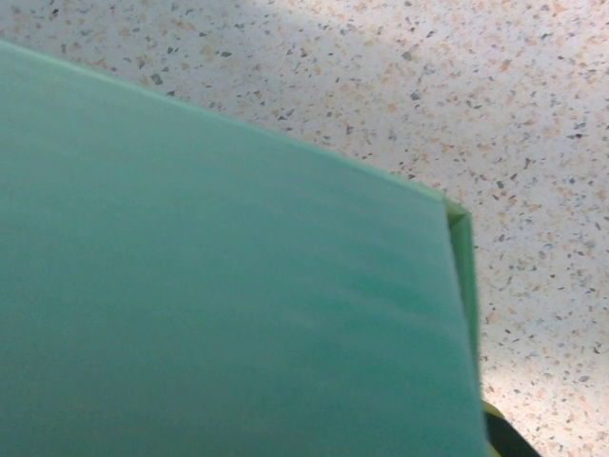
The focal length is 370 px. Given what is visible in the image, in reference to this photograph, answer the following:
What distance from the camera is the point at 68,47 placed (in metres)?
0.139

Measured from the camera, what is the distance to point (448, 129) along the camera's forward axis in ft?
0.504

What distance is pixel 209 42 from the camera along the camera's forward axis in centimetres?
14.5

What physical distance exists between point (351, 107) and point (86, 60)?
0.103 m

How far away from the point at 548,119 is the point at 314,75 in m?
0.103

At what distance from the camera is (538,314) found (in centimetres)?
15.3

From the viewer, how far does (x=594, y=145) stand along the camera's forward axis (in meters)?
0.160

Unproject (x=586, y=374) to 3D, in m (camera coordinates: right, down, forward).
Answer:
(0.117, 0.059, 0.153)

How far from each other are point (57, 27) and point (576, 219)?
222 millimetres

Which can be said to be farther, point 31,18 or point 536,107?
point 536,107

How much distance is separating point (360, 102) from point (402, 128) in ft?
0.067

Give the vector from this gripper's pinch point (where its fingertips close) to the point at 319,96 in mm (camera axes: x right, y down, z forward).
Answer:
(4, -89, 56)

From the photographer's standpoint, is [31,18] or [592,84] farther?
[592,84]

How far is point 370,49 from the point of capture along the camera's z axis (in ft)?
0.499

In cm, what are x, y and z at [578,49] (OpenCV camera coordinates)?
(12.0, -8.0, 16.2)

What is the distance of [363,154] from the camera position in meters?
0.149

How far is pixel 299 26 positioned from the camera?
5.88 inches

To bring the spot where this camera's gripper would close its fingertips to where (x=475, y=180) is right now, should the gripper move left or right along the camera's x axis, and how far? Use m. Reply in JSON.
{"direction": "right", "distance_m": 0.069}

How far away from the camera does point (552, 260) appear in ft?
0.508

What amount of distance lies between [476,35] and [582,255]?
10.4 cm

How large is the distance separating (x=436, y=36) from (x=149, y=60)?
0.117 metres

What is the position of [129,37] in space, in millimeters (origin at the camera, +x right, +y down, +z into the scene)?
(-68, -75, 142)

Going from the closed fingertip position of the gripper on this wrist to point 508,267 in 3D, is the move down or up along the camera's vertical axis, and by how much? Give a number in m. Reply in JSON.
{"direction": "up", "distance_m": 0.020}

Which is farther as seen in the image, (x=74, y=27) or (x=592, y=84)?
(x=592, y=84)

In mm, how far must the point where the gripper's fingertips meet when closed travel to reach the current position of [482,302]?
90
